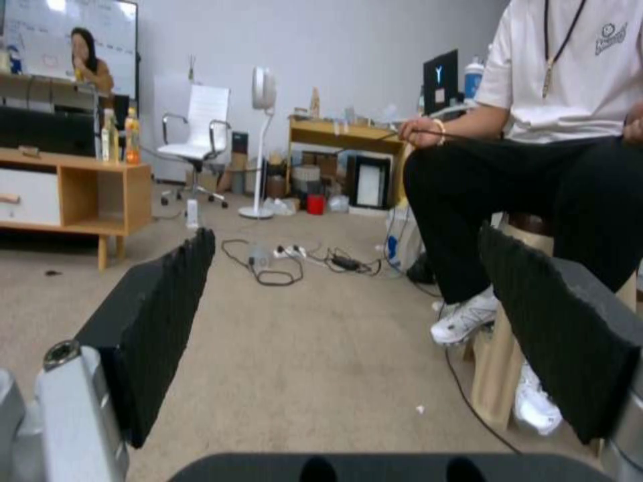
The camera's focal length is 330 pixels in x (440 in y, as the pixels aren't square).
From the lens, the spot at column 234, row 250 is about 6.7 feet away.
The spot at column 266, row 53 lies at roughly 14.0 feet from the camera.
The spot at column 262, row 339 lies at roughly 3.9 feet from the camera.
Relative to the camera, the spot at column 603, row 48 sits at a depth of 2.7 feet.
